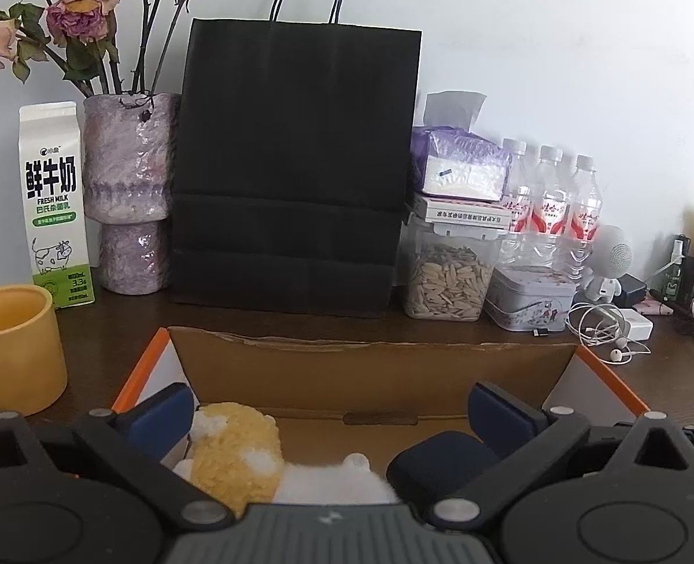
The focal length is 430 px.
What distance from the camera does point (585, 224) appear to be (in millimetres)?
556

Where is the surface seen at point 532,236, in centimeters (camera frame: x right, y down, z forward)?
(25.6, -6.2, 55.6)

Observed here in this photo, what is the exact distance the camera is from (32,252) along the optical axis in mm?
381

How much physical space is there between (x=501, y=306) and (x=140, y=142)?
0.463m

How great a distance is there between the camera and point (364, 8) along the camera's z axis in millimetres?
482

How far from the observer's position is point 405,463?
8.77 inches

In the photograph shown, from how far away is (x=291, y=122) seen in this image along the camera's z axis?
0.433 metres

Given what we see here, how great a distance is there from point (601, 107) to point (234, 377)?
63.2 centimetres

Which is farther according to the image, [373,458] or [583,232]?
[583,232]

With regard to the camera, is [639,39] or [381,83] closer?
[381,83]

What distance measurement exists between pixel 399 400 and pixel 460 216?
0.678ft

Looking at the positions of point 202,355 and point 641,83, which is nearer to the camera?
point 202,355

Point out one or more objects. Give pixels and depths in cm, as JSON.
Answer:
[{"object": "box", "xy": [375, 368], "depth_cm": 30.8}, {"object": "milk carton", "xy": [54, 206], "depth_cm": 38.4}, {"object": "plush toy", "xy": [236, 443], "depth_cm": 20.7}, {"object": "yellow mug", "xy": [8, 345], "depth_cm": 23.4}, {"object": "pouch", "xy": [442, 458], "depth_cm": 22.4}, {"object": "black paper bag", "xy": [294, 166], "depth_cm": 44.7}]

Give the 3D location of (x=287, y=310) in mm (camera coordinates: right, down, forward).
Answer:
(-69, 33, 498)

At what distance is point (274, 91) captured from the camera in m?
0.423

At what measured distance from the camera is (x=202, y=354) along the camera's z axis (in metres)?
0.293

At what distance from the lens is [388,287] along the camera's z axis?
1.619 ft

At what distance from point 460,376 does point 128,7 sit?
1.956ft
